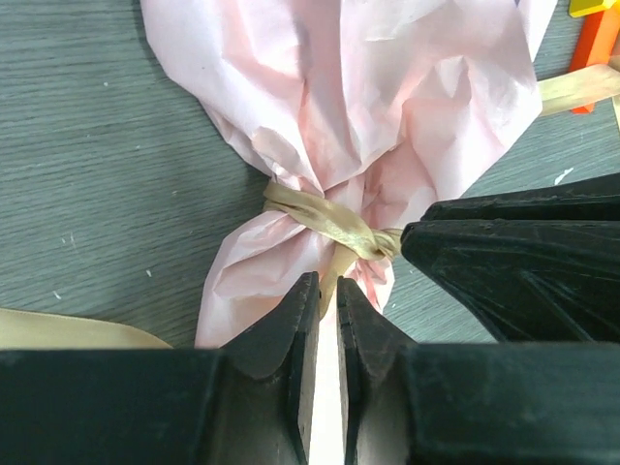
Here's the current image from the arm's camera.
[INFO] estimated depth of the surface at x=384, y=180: 18.2 cm
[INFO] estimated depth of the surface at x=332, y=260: 16.6 cm
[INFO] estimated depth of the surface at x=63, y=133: 16.3 cm
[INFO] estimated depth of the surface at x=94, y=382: 3.3 cm
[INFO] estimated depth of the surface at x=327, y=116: 16.0 cm
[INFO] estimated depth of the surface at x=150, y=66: 17.3 cm
